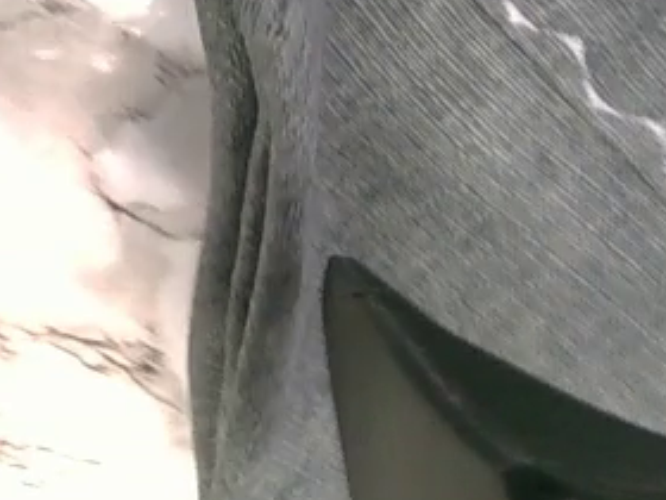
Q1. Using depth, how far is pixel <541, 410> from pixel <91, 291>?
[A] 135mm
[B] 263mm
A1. A

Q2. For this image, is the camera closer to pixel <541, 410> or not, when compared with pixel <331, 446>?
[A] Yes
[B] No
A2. A

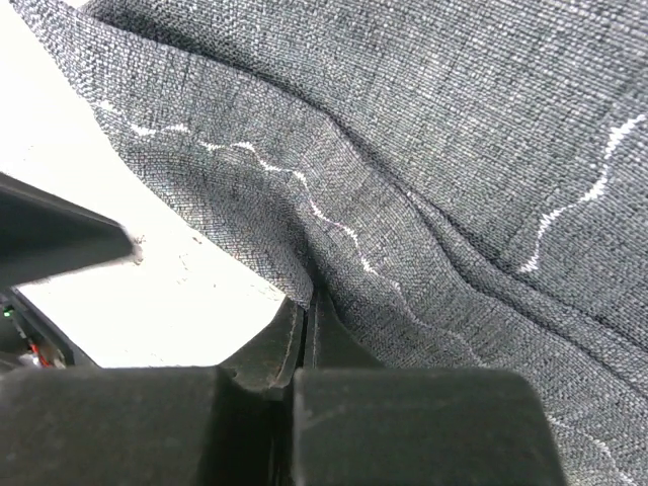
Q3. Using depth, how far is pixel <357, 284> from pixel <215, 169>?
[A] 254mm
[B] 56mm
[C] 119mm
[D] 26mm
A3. B

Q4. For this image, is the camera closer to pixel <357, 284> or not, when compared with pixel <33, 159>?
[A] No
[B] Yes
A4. B

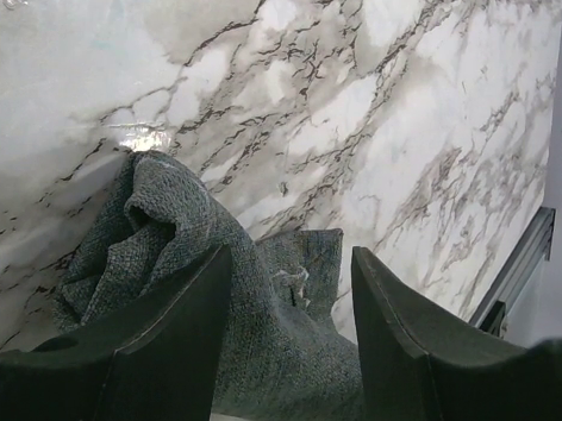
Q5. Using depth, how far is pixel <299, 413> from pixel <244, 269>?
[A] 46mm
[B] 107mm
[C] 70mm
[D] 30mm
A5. C

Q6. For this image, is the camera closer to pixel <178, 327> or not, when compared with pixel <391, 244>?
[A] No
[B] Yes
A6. B

